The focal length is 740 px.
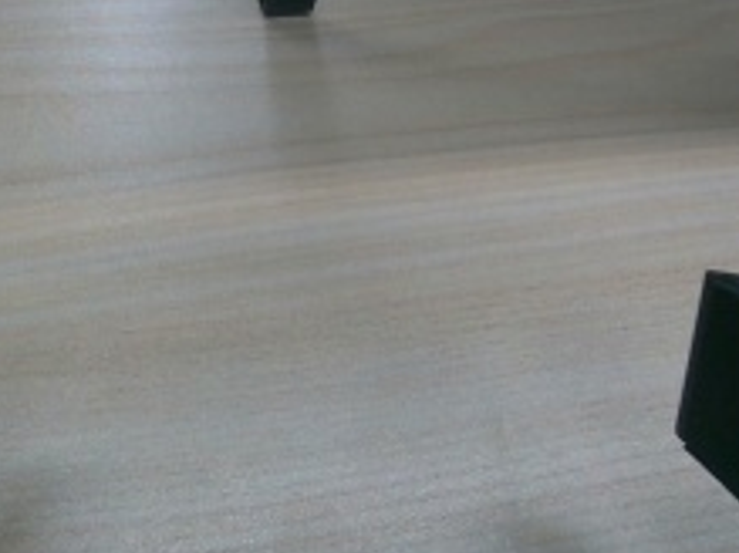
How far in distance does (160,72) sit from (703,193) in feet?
0.533

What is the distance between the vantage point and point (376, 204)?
197 mm

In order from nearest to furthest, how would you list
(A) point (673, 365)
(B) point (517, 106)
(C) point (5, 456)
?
(C) point (5, 456), (A) point (673, 365), (B) point (517, 106)

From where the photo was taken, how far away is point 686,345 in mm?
183

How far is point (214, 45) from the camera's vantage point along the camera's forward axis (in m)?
0.230

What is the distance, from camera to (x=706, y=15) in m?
0.286

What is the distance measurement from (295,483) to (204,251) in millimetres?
62

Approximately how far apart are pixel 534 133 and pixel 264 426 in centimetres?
12.6

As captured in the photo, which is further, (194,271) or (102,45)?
(102,45)

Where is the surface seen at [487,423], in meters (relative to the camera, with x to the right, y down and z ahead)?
(0.024, 0.031, 0.161)

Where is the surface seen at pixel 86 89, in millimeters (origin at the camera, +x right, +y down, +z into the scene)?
(-85, -56, 207)

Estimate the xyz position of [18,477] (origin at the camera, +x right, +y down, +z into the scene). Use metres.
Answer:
(-0.067, 0.039, 0.135)

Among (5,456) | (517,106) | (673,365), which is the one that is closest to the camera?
(5,456)

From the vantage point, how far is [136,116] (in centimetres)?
20.4

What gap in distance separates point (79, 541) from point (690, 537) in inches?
4.57

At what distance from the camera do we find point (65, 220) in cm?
17.6

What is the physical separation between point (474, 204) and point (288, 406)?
81mm

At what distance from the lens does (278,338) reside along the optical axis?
0.165 m

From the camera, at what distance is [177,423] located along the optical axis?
0.148m

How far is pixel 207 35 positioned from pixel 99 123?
0.054 meters

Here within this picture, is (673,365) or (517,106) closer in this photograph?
(673,365)

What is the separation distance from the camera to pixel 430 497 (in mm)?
148

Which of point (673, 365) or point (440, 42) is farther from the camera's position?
point (440, 42)
